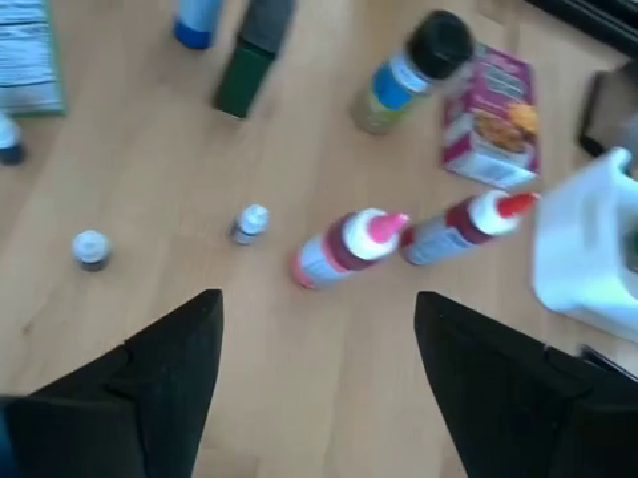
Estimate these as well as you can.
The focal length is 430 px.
Looking through the camera, how would the red cap near (515, 205) have to move, left/right, up/down and forward/back, to end up at the small red-capped bottle near (481, 218)? Use centimeters.
=> 1.5 cm to the left / 0.8 cm down / 1.3 cm forward
Compared with 5 cm, is the small red-capped bottle wider?
(A) No (B) Yes
=> A
Would moving the small raisin-bran box near (491, 152) left or right bring it to the horizontal centre of the image?
(A) left (B) right
=> A
